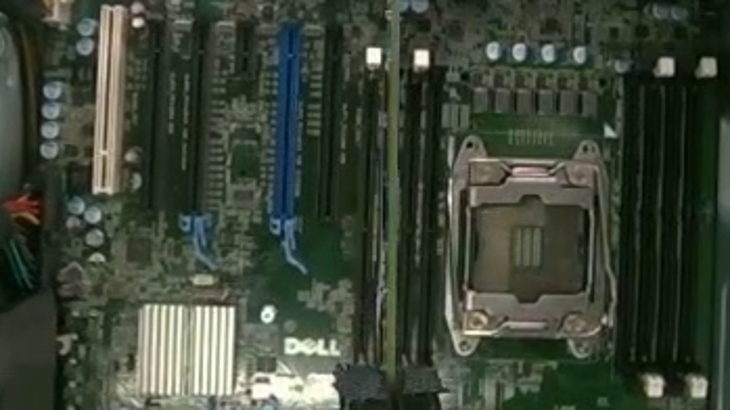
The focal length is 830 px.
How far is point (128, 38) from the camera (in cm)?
38.7
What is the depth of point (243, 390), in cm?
38.4
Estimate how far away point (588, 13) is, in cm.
39.5
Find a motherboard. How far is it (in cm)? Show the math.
Location: (421, 176)
Edge pixels: (63, 203), (709, 186)
Apparent span = sqrt((709 - 63)^2 + (203 - 186)^2) = 646 px
Actual span: about 30.4 cm
Depth = focal length * actual span / apparent span = 830 * 30.4 / 646 = 39.1 cm
